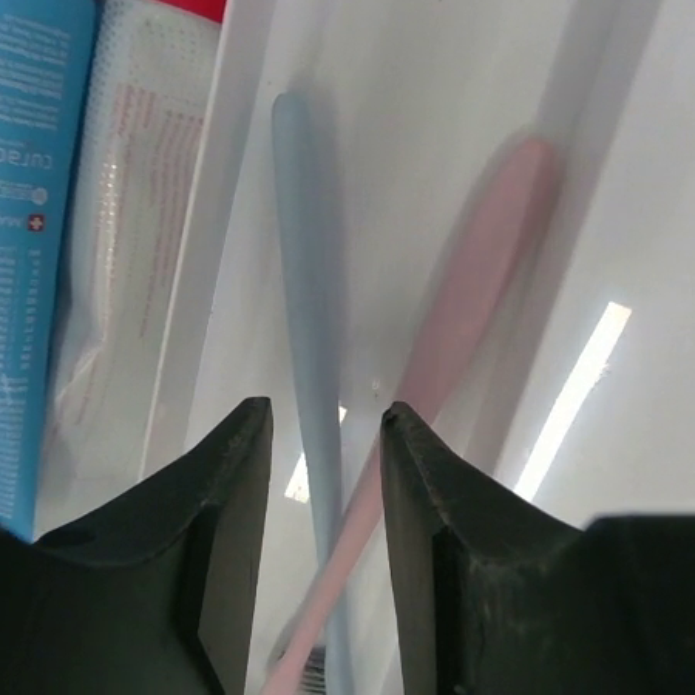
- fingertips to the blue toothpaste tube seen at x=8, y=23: 98 millimeters.
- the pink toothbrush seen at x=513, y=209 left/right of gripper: Right.
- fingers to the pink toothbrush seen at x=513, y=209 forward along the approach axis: 46 millimeters.
